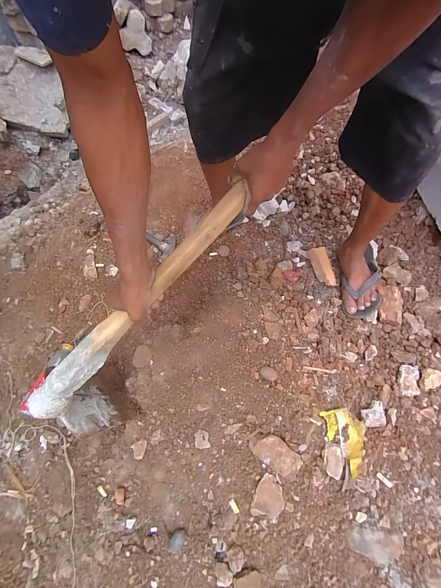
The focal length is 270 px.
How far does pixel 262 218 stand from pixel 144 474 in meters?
0.806

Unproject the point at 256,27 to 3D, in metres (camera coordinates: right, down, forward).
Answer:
(0.053, -0.399, 0.418)

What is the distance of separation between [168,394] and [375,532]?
1.698ft

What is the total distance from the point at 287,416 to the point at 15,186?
1573 mm

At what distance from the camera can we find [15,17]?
1.199m

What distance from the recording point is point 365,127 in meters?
0.519

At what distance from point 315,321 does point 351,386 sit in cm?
18.8

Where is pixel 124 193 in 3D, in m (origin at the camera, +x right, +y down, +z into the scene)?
(-0.119, -0.125, 0.342)

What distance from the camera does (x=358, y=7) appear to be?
264 millimetres

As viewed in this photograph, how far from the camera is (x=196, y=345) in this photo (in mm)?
710

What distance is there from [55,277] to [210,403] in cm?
68.1

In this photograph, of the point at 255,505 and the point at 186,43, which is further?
the point at 186,43

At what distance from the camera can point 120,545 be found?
568 mm

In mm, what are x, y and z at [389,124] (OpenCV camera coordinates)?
(279, -278, 459)

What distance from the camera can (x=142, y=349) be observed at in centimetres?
68.6

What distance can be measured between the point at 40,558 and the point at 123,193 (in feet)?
2.457

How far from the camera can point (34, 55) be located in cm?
129.1

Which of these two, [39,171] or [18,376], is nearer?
[18,376]

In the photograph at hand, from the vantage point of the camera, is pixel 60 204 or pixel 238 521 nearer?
pixel 238 521

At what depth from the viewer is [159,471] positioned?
608 millimetres

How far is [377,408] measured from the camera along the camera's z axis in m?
0.669

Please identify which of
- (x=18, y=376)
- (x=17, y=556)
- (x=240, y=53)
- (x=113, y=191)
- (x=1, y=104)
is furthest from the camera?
(x=1, y=104)

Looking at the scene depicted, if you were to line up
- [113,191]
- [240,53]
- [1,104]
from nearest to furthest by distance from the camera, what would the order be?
[113,191]
[240,53]
[1,104]
